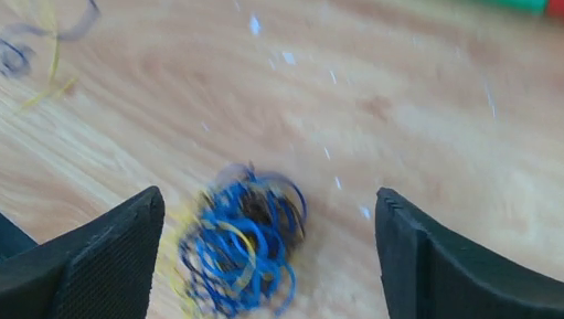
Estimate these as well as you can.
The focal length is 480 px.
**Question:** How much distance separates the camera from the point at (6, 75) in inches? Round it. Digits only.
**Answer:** 17

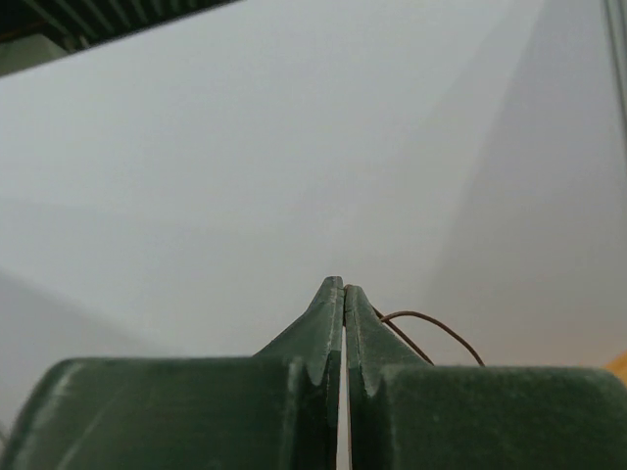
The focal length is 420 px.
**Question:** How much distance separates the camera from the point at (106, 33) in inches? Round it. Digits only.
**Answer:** 128

